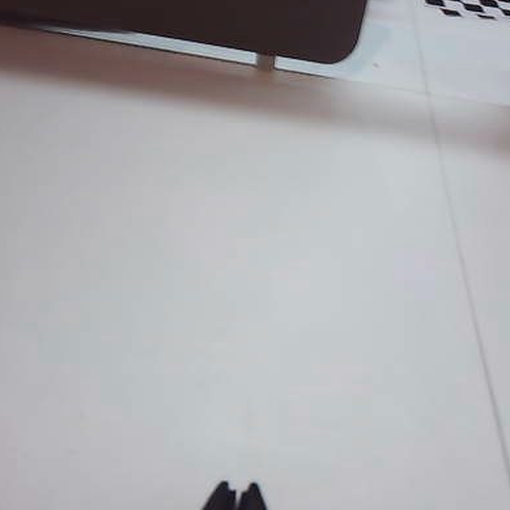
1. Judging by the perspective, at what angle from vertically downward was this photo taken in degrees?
47
